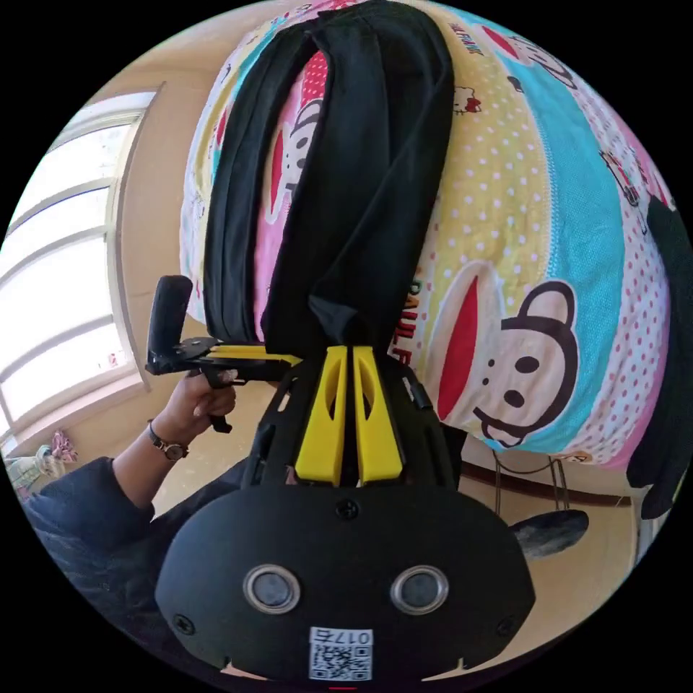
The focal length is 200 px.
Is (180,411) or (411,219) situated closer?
(411,219)

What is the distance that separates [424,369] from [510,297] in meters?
0.094

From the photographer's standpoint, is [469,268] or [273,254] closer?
[469,268]

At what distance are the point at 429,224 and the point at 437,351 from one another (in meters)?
0.104

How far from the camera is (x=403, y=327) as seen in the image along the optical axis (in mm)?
172

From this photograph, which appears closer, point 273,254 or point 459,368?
point 459,368

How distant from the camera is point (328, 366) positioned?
10.1cm

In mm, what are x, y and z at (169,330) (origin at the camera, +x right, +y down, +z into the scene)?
(-178, -22, 162)

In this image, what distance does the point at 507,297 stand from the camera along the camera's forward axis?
11.8cm

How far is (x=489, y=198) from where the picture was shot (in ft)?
0.328

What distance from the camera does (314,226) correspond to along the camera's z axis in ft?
0.502

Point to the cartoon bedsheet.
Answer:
(549, 237)

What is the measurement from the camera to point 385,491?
4.8 cm

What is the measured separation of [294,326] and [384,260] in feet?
0.324

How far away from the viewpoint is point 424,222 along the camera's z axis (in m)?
0.131

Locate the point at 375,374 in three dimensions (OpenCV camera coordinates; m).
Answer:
(0.016, 0.011, 0.097)

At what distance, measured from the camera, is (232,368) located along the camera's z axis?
175mm

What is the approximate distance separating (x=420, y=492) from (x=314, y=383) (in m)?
0.063
